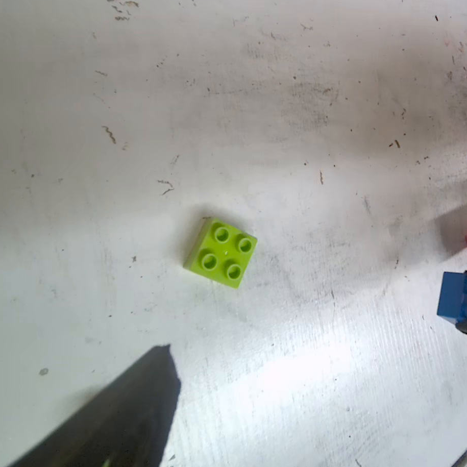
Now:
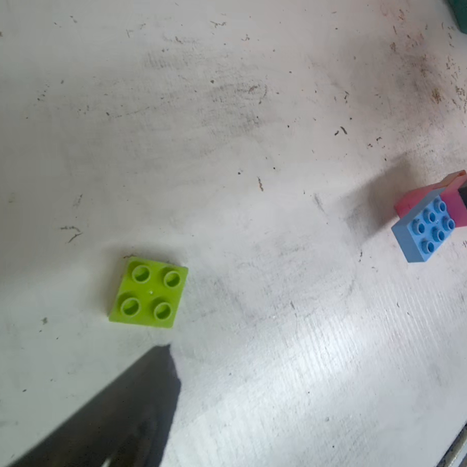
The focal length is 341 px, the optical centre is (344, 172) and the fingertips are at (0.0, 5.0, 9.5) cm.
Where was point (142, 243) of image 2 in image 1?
[219, 209]
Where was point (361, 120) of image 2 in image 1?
[413, 138]
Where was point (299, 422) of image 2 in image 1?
[324, 405]
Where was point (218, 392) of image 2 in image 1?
[260, 359]
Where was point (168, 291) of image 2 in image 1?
[240, 255]
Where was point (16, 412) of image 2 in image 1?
[101, 333]
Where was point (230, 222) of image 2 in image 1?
[292, 206]
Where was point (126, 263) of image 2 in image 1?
[208, 223]
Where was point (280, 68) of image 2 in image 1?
[352, 76]
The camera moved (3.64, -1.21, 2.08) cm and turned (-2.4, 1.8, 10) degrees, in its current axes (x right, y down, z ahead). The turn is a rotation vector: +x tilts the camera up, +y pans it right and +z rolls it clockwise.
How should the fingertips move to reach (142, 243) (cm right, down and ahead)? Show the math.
Same point in image 1: (219, 209)
Lens distortion: small
Corrected for the turn = (219, 209) rotated by (2.4, -1.8, -10) degrees = (215, 217)
Shift in x = 215 - 142 = 73 px
Pixels from centre = 215 - 344 = -129 px
Depth = (focal length * move right - pixels from centre * move ahead) / shift = (341 * 3.64 - (-129) * 2.08) / 73 = (1241.24 - (-268.32)) / 73 = 1509.56 / 73 = 20.7 cm
Right of the camera ≈ -12.3 cm
Down from the camera ≈ 4.1 cm
Offset = (right, down, depth) - fingertips = (-12.3, 4.1, 20.7) - (0.0, 5.0, 9.5) = (-12.3, -0.9, 11.2) cm
Between the fingers? no
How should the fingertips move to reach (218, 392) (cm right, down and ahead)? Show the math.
Same point in image 1: (260, 359)
Lens distortion: small
Corrected for the turn = (260, 359) rotated by (2.4, -1.8, -10) degrees = (283, 354)
Shift in x = 283 - 218 = 65 px
Pixels from centre = 283 - 344 = -61 px
Depth = (focal length * move right - pixels from centre * move ahead) / shift = (341 * 3.64 - (-61) * 2.08) / 65 = (1241.24 - (-126.88)) / 65 = 1368.12 / 65 = 21.0 cm
Right of the camera ≈ -7.8 cm
Down from the camera ≈ 12.7 cm
Offset = (right, down, depth) - fingertips = (-7.8, 12.7, 21.0) - (0.0, 5.0, 9.5) = (-7.8, 7.7, 11.5) cm
Between the fingers? no
